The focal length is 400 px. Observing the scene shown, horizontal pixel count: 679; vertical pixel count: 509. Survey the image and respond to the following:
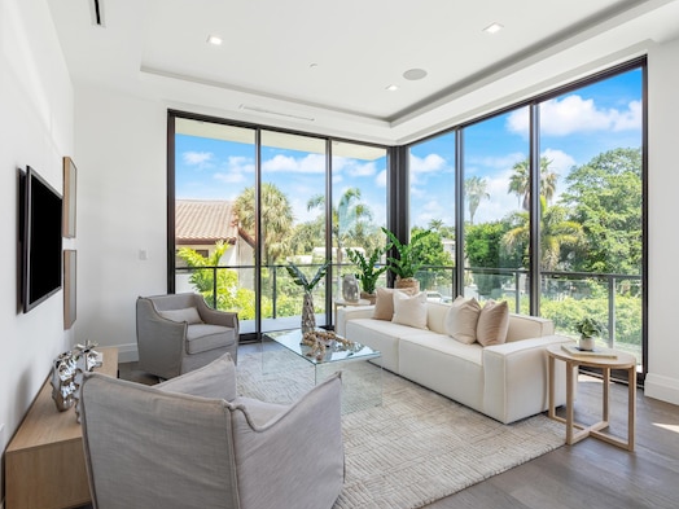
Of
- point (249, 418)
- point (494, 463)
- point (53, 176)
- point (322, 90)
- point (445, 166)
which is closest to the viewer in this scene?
point (249, 418)

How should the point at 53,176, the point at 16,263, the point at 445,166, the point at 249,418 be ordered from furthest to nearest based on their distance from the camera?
the point at 445,166, the point at 53,176, the point at 16,263, the point at 249,418

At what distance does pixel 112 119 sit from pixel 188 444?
4114 millimetres

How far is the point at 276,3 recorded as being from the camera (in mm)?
2984

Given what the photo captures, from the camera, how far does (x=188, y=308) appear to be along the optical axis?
411 centimetres

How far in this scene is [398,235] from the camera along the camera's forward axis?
21.2ft

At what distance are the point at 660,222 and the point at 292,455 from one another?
3.52m

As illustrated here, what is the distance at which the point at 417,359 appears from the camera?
356 centimetres

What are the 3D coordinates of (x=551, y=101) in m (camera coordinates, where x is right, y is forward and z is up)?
(2.26, 4.35, 1.63)

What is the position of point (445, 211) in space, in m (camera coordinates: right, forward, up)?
(1.48, 5.70, 0.60)

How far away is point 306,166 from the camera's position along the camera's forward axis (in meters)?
5.68

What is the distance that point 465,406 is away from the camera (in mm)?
3150

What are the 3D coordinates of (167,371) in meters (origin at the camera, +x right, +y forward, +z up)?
(-1.53, 3.54, -1.04)

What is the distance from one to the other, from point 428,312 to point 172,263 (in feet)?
9.79

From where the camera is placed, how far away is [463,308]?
3559 millimetres

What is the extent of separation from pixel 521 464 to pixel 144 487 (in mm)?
2024

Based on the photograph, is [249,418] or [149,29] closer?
[249,418]

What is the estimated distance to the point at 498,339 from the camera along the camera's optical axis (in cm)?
327

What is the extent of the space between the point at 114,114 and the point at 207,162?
1117 millimetres

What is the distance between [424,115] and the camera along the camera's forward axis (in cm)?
517

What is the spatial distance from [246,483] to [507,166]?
4.58m

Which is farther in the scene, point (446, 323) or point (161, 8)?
point (446, 323)
